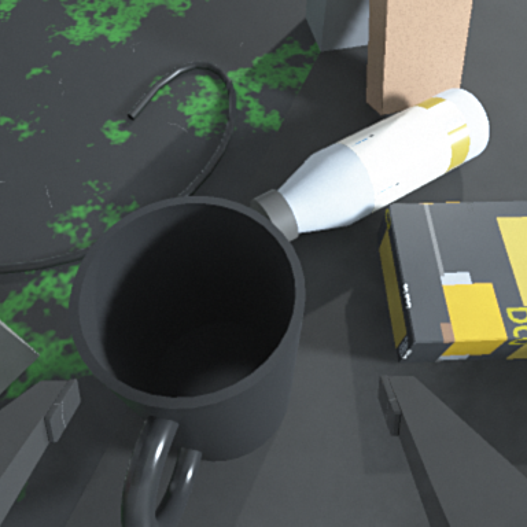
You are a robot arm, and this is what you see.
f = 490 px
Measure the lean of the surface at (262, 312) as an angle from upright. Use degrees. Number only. 0
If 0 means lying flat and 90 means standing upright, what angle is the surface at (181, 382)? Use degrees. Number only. 0
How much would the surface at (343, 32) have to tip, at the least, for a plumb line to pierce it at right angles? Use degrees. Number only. 90
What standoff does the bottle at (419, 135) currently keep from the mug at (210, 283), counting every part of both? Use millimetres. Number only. 41
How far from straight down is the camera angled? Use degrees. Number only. 29
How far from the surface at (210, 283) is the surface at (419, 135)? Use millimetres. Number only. 148
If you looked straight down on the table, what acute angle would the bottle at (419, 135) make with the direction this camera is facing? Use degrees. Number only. 60
